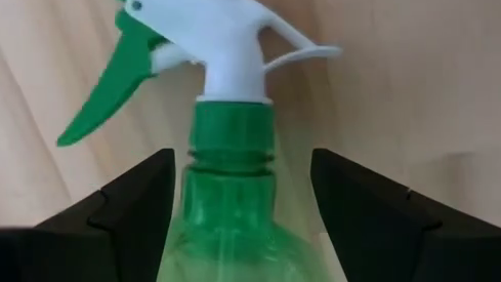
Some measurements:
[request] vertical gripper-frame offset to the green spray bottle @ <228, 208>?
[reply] down 1.1 centimeters
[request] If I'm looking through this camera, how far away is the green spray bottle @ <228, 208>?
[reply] ~10.7 centimeters
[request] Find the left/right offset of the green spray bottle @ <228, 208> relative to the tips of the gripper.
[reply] left 0.6 centimeters
